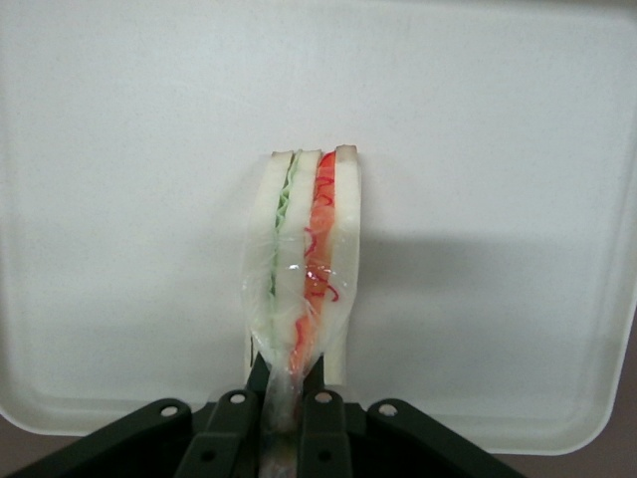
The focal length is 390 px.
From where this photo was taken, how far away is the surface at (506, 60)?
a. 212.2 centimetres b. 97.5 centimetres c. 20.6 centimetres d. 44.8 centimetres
c
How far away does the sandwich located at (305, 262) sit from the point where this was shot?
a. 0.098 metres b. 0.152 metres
b
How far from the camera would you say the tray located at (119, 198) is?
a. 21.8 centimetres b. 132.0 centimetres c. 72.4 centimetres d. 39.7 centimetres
a
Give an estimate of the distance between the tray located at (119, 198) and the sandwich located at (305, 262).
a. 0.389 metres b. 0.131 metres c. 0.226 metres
b
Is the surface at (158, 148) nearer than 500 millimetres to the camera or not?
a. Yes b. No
a
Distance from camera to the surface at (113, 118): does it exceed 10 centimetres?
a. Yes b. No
a
